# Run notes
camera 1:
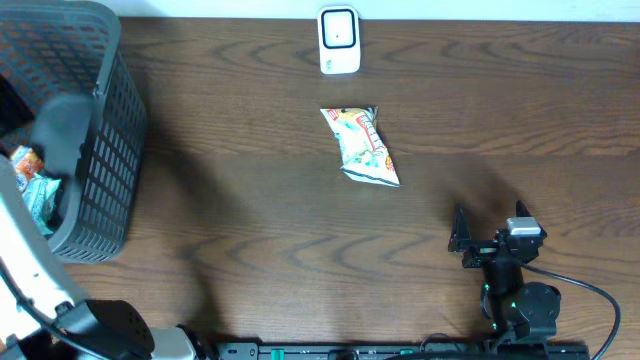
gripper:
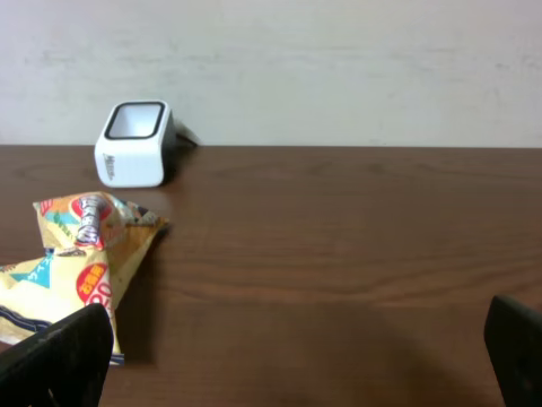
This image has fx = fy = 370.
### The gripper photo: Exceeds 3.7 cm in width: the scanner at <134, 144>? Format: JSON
{"value": true}

